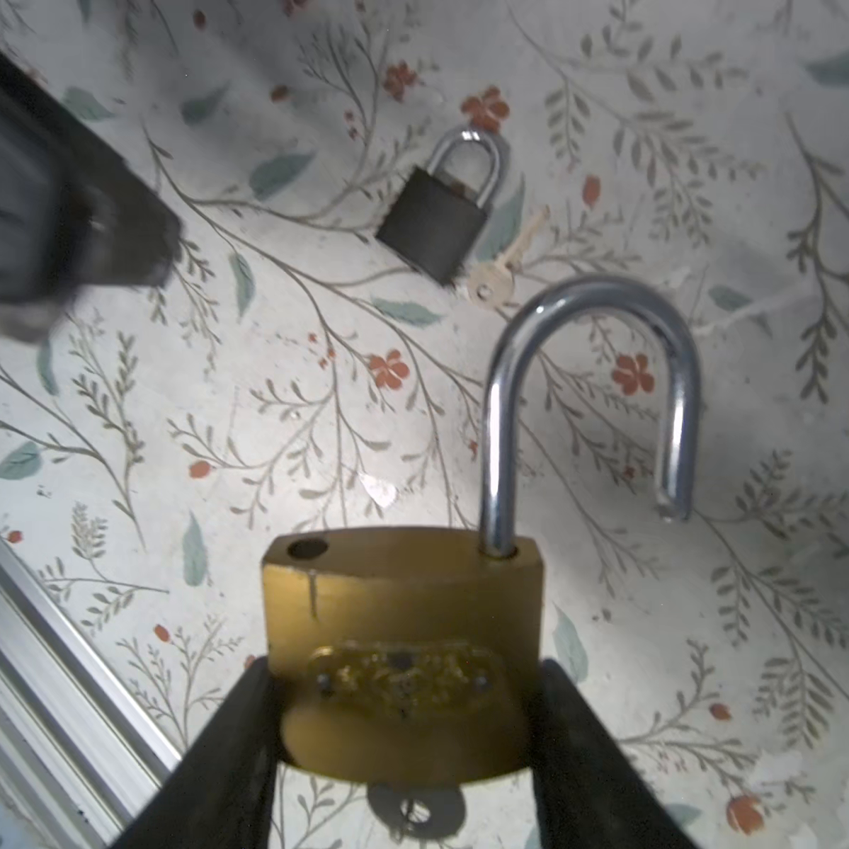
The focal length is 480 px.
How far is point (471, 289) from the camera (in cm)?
17.8
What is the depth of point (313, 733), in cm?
7.7
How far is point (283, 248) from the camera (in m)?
0.195
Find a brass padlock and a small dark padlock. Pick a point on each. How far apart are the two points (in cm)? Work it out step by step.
Brass padlock: at (401, 612), depth: about 7.4 cm
Small dark padlock: at (435, 219), depth: about 16.9 cm
Offset in the image plane: about 9.4 cm
Depth offset = 16.9 - 7.4 = 9.5 cm
Total distance = sqrt(offset in the image plane^2 + depth offset^2) = sqrt(9.4^2 + 9.5^2) = 13.4 cm
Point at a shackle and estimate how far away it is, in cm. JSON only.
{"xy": [642, 305], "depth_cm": 7.5}
